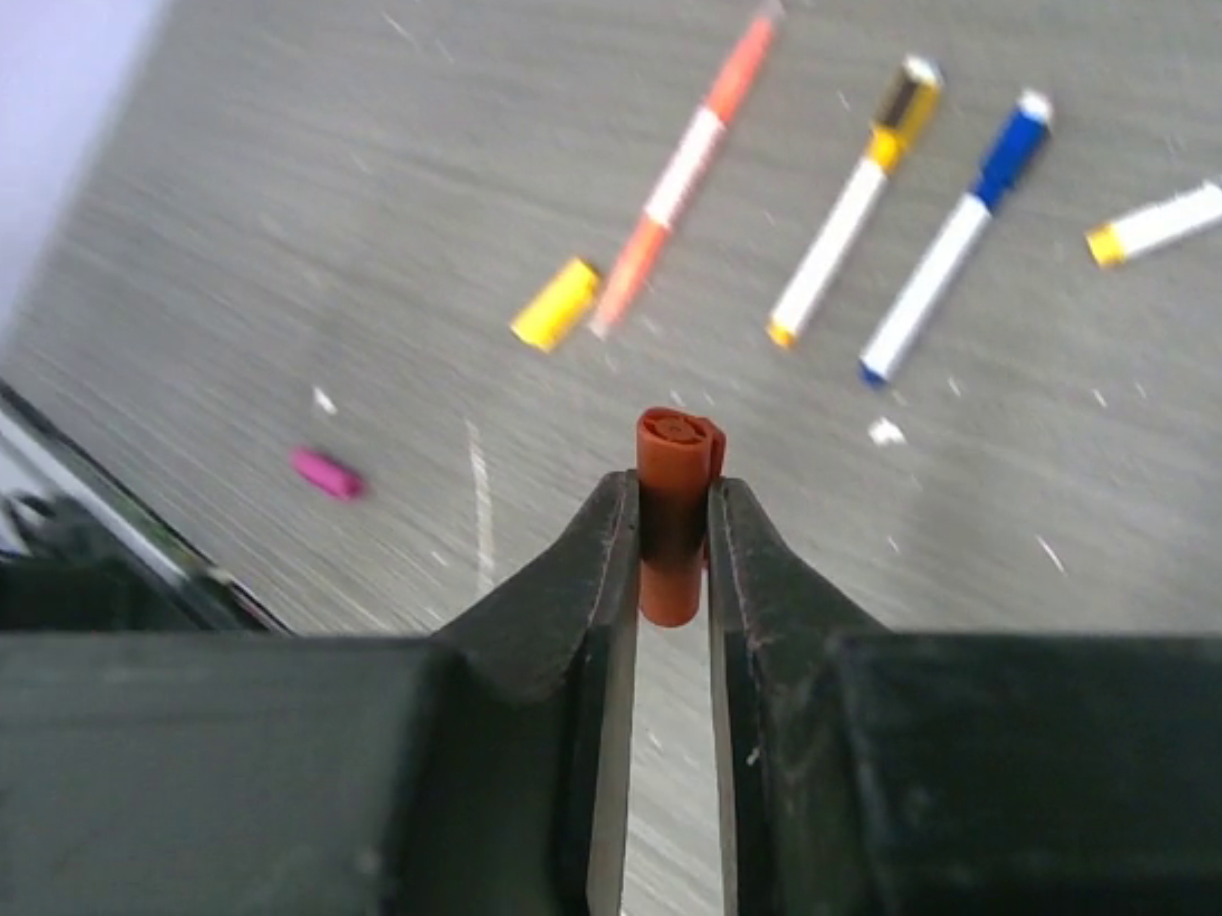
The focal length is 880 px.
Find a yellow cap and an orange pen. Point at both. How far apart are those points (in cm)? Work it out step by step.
Yellow cap: pixel (555, 302), depth ≈ 36.6 cm
Orange pen: pixel (691, 168), depth ≈ 35.4 cm
Gap in the image plane ≈ 7.8 cm
Depth gap = 36.6 - 35.4 = 1.2 cm
Straight-line distance = √(gap in the image plane² + depth gap²) = √(7.8² + 1.2²) = 7.9 cm
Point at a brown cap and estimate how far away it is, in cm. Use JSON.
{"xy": [675, 452], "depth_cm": 13.7}
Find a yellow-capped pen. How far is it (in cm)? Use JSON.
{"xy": [845, 213], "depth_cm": 31.8}
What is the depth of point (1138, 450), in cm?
26.3
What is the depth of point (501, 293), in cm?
39.4
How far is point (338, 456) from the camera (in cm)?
41.8
